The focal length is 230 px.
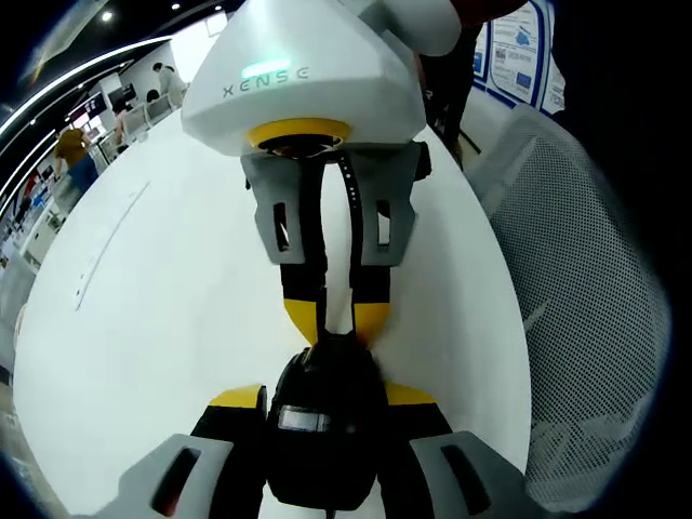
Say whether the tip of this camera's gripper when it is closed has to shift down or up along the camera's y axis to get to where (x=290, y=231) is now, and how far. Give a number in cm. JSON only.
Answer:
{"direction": "up", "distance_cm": 8.2}

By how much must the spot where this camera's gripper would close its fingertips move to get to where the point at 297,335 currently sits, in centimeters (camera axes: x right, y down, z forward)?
(-3.0, -1.3, 5.1)

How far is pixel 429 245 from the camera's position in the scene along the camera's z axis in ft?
0.670

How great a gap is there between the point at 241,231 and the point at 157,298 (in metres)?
0.118

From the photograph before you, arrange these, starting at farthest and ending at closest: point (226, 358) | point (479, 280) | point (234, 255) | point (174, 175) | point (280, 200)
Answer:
point (174, 175), point (234, 255), point (479, 280), point (226, 358), point (280, 200)

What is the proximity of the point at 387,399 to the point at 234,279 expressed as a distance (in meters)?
0.165

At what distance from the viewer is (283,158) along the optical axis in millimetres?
103

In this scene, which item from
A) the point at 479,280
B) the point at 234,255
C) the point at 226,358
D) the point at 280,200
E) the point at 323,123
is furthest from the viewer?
the point at 234,255

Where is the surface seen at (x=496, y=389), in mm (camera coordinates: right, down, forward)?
(128, 90, 129)

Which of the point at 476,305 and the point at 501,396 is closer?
the point at 501,396

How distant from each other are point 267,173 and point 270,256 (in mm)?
48

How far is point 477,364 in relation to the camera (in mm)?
142

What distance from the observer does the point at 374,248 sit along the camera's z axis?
120 millimetres

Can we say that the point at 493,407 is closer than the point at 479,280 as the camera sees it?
Yes

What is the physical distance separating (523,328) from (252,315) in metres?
0.243

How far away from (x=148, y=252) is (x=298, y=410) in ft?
0.930

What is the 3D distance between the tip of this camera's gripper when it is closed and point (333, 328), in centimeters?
5.6

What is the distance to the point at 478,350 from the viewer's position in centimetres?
14.8

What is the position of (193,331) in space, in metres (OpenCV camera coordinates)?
(-0.121, 0.049, 0.170)

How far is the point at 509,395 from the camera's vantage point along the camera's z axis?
124mm

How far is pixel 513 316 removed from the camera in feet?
0.522

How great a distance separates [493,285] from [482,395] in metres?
0.100

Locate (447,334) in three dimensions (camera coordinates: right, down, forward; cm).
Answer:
(8.9, 4.7, 15.9)

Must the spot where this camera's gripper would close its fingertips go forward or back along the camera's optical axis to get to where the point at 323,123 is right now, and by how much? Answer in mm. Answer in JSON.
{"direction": "back", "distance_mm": 69}

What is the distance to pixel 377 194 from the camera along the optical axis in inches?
4.22

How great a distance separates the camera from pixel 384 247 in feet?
0.392

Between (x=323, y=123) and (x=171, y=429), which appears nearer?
(x=323, y=123)
